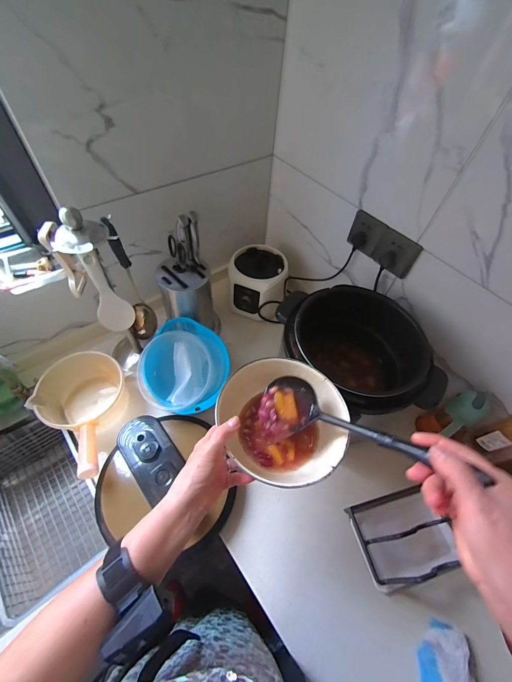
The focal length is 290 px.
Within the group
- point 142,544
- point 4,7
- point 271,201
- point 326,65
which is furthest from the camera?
point 271,201

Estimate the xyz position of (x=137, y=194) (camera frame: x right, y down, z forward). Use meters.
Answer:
(-0.265, -0.327, 0.647)

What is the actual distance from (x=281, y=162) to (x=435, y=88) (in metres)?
0.424

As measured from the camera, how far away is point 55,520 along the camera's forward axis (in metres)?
0.740

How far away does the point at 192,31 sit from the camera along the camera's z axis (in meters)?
0.531

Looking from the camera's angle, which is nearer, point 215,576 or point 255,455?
point 255,455

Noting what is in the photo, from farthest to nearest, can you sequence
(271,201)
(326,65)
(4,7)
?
(271,201) → (326,65) → (4,7)

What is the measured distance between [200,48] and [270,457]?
30.27 inches

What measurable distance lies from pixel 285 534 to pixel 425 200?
2.385 feet

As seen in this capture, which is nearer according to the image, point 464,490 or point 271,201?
point 464,490

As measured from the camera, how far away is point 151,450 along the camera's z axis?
0.597 metres

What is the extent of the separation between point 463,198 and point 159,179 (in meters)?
0.616

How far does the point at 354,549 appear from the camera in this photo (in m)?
0.604

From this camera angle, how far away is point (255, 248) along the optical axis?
0.897 meters

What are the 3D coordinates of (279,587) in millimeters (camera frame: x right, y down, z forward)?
(46, 480, 563)

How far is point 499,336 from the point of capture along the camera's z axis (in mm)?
603

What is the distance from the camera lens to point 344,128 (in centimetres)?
62.6

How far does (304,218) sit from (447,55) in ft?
1.455

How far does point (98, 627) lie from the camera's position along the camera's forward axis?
0.297 meters

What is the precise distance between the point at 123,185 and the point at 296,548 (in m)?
0.845

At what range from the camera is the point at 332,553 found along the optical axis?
60.1 centimetres

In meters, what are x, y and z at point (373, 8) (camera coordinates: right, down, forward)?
(0.196, -0.555, 0.483)

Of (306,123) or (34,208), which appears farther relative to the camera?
(306,123)
